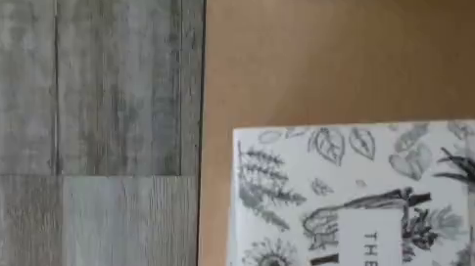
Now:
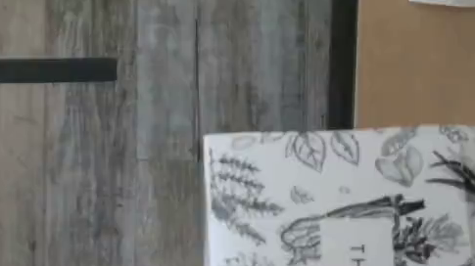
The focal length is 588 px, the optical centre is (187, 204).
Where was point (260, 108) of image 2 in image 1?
[127, 114]
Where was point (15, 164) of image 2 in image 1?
out of view
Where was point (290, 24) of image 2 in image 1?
[161, 20]
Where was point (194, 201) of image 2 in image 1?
[52, 222]
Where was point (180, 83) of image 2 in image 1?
[37, 87]
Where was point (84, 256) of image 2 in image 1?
out of view
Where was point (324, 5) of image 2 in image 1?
out of view
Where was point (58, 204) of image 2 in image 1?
out of view
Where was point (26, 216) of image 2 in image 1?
out of view
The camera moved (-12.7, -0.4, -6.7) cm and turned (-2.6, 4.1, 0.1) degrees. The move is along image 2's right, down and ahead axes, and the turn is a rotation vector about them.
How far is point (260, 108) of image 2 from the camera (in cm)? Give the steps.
Same point in image 1: (127, 114)
Lens distortion: small
With the camera's turn undone = (127, 114) rotated by (2.6, -4.1, -0.1) degrees = (83, 86)
Shift in x = 83 - 260 = -177 px
Pixels from centre = 83 - 187 = -104 px
Depth = (focal length * move right - pixels from centre * move ahead) / shift = (588 * (-12.7) - (-104) * (-6.7)) / (-177) = (-7467.6 - 696.8) / (-177) = -8164.4 / (-177) = 46.1 cm
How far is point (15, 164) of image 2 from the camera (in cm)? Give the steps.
Same point in image 1: out of view, so can't triangulate
Estimated depth ~ 46.6 cm
